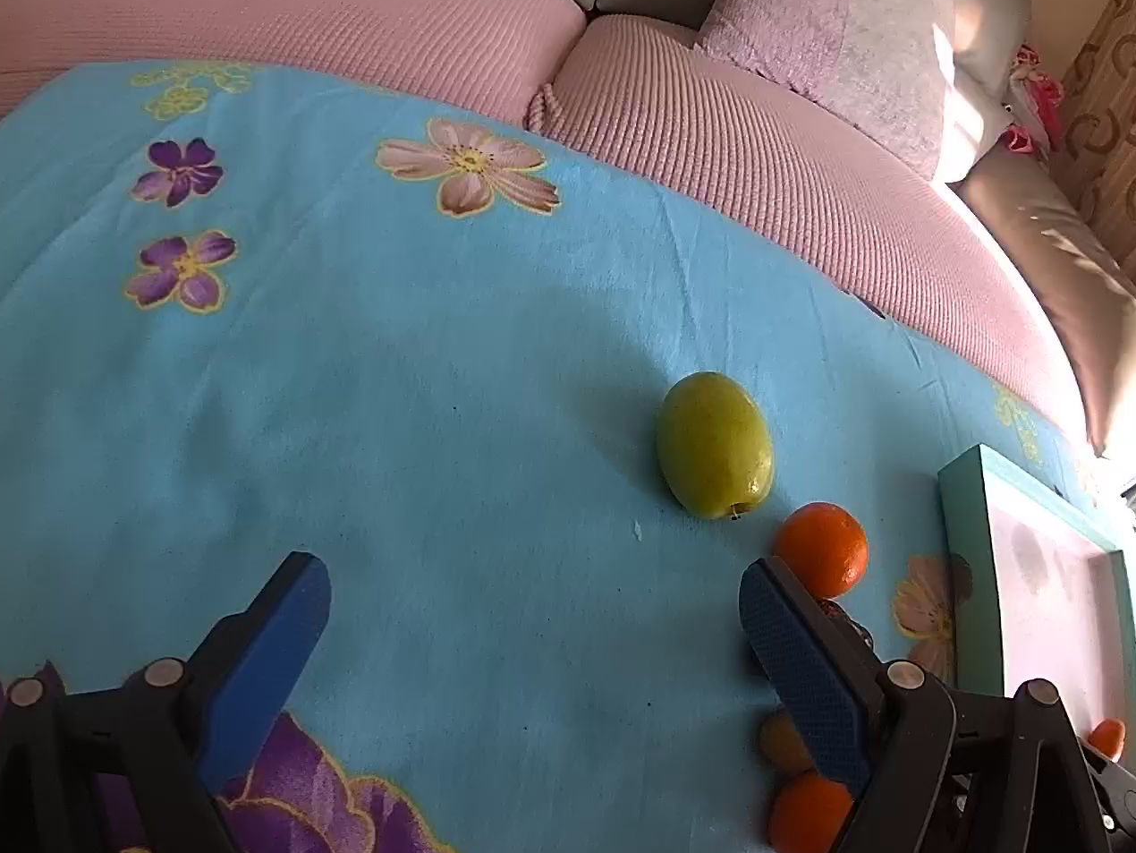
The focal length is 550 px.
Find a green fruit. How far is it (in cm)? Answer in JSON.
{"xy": [713, 440], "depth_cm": 16.5}
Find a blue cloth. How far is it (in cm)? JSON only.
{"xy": [63, 473], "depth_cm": 11.4}
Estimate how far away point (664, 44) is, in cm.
52.4
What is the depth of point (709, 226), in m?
0.28
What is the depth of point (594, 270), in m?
0.23
